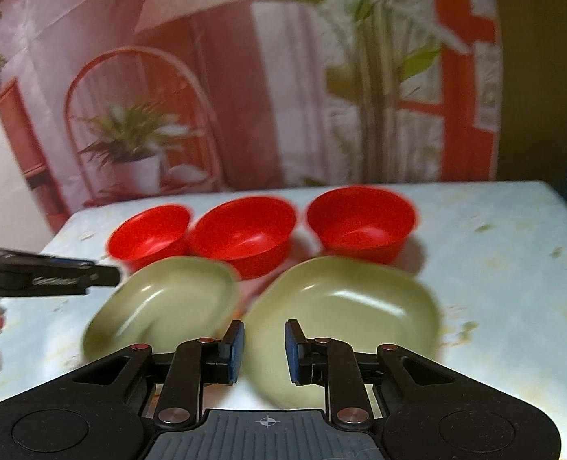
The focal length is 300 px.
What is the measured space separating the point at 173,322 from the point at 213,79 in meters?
0.41

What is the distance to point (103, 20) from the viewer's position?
1.375 ft

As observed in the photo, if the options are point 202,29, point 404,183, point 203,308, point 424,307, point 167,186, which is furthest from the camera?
point 167,186

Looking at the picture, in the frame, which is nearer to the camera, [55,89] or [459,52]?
[459,52]

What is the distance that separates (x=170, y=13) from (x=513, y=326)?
0.65 metres

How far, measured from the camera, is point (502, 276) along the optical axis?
0.26m

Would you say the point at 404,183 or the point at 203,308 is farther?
the point at 404,183

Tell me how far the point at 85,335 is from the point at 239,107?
1.425 ft

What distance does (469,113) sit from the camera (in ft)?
1.34

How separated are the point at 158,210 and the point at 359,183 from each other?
0.35m

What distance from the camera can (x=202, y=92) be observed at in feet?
1.63

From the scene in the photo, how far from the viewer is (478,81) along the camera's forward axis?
37.3cm

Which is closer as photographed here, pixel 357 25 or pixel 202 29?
pixel 357 25

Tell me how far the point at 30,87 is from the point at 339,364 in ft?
2.99

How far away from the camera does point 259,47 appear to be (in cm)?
43.3

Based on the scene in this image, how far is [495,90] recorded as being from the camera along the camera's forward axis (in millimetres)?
371

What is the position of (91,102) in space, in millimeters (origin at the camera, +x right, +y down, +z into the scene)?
(-420, -298, 539)

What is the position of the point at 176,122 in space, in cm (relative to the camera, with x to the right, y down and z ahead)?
(-20.5, -21.3, 54.3)

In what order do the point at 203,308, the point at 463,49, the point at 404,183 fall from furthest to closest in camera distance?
the point at 404,183 > the point at 463,49 > the point at 203,308

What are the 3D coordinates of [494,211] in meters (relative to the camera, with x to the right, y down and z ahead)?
(0.300, -0.033, 0.355)

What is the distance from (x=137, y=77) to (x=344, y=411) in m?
0.63

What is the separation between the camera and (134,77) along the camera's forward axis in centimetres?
49.3

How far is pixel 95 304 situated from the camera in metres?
0.32
